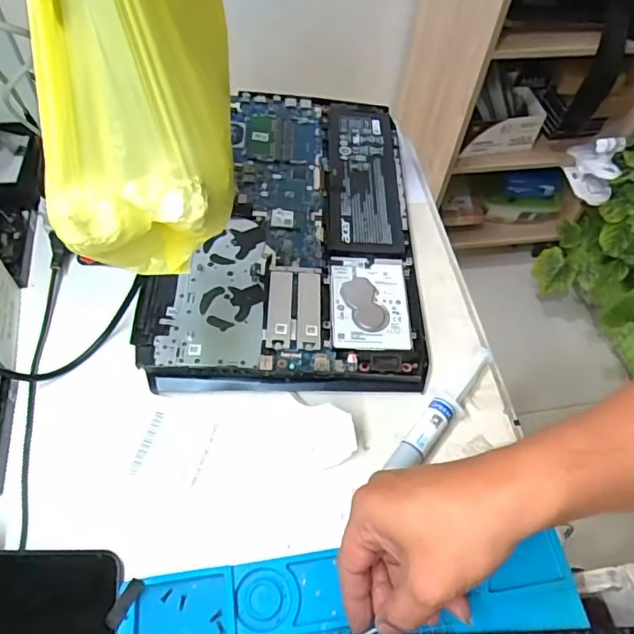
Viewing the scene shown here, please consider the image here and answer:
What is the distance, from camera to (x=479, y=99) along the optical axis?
1.076m

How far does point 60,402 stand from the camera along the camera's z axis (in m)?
0.450

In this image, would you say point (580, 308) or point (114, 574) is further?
point (580, 308)

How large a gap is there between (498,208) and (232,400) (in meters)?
1.136

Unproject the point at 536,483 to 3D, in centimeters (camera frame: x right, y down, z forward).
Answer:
(12.0, 9.1, 29.5)

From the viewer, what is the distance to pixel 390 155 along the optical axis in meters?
0.601

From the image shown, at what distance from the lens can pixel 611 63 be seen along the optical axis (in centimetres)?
104.3

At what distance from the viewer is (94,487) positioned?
414 millimetres

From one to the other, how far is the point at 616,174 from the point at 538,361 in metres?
0.472

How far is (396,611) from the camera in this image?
1.045 feet

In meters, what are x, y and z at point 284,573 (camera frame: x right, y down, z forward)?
(-0.023, 0.183, 0.383)

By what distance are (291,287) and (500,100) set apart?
2.913 ft

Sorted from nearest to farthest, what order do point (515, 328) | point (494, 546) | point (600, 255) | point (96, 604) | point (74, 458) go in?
point (494, 546), point (96, 604), point (74, 458), point (600, 255), point (515, 328)

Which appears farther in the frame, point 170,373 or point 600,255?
point 600,255

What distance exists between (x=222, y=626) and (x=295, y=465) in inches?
4.79

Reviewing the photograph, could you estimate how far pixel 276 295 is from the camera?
485 millimetres

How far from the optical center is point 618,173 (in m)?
1.123

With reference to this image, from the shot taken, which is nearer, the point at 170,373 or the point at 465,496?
the point at 465,496

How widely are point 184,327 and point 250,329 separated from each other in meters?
0.058

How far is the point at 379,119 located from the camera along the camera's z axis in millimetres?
630

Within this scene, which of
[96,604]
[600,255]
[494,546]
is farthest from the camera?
[600,255]

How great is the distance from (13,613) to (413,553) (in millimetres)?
247

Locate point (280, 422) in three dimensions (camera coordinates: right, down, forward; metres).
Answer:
(-0.031, 0.087, 0.444)
